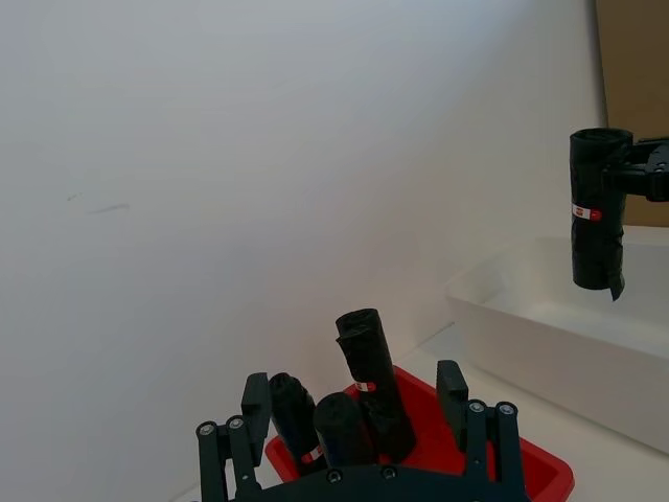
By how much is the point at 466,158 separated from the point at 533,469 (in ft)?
1.480

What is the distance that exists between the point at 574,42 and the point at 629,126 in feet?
0.573

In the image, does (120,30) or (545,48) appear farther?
(545,48)

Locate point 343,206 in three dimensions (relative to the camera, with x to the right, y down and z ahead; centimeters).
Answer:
(0.9, -5.2, 56.0)

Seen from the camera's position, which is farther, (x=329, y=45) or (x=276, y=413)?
(x=329, y=45)

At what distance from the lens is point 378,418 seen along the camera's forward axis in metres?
0.429

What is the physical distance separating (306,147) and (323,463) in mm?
360

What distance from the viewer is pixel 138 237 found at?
1.486ft

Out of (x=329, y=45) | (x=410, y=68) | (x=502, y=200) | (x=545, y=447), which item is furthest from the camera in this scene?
(x=502, y=200)

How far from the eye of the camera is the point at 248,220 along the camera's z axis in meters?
0.506

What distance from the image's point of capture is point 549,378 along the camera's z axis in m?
0.426

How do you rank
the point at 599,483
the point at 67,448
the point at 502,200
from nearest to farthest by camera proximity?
the point at 599,483, the point at 67,448, the point at 502,200

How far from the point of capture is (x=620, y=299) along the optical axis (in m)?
0.523

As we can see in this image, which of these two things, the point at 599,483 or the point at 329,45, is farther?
the point at 329,45

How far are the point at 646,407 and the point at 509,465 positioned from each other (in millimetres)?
295

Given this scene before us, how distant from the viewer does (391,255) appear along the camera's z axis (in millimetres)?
602

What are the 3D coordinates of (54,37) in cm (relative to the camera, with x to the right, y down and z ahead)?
(-27.8, -20.5, 40.2)

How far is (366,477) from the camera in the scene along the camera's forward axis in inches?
4.67

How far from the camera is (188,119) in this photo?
0.465 m

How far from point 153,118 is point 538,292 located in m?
0.571

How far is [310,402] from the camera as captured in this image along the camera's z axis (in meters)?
0.368

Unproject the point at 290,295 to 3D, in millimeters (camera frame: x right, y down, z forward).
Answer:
(-61, 66, 539)

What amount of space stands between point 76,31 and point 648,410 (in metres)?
0.634
